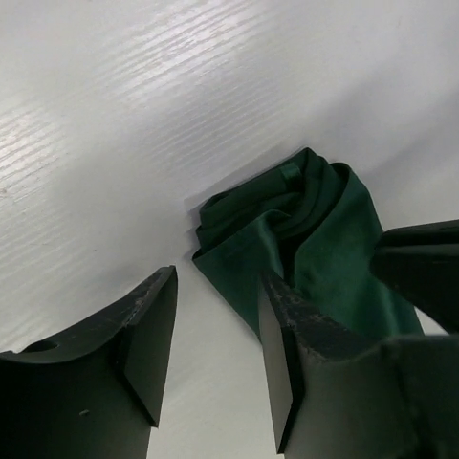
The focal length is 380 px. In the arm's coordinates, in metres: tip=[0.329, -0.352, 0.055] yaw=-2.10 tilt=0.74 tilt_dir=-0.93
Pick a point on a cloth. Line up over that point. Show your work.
Cloth: pixel (301, 222)
Where the gripper would land: (196, 254)
Error right in the picture ≈ 0.048 m
Error up in the picture ≈ 0.014 m
Picture right, in the arm's axes = (cos(yaw), sin(yaw)) = (cos(-2.10), sin(-2.10)) = (-0.505, -0.863)
Picture up, in the arm's axes = (-sin(yaw), cos(yaw)) = (0.863, -0.505)
Move = error right · picture right + error up · picture up = 0.048 · (-0.505, -0.863) + 0.014 · (0.863, -0.505) = (-0.012, -0.048) m
Target = tip + move = (0.329, -0.352) + (-0.012, -0.048) = (0.317, -0.400) m
Length of the move = √((-0.012)² + (-0.048)²) = 0.049 m
Already lined up (within 0.02 m)? 0.049 ≥ 0.02, so no
